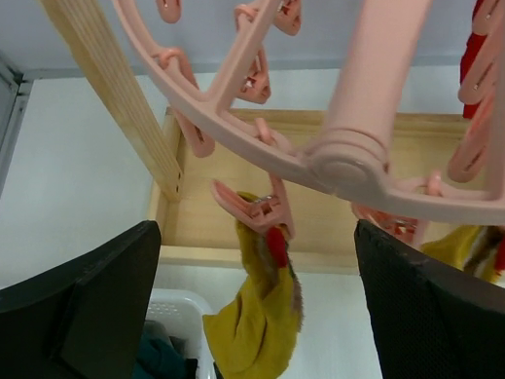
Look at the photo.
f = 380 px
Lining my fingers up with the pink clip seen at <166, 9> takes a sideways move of 6 centimeters to the left.
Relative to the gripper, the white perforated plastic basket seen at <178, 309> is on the left.
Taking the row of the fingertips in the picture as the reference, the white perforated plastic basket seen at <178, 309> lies below it.
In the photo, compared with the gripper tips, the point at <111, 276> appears lower.
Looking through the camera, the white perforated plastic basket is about 45 centimeters away.
